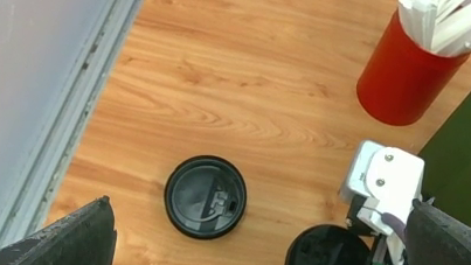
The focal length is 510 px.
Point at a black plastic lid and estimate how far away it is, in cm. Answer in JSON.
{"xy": [206, 185], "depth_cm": 57.9}
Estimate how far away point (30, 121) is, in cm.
62.7
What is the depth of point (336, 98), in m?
0.720
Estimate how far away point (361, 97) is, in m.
0.718
